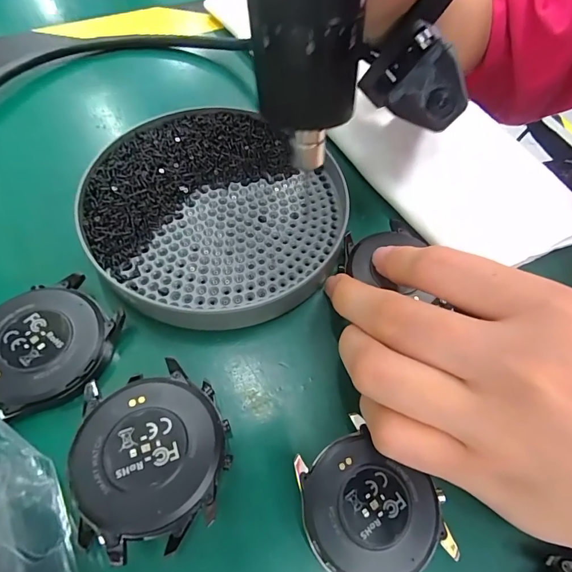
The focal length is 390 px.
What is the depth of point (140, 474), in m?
0.119
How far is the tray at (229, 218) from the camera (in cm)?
17.8
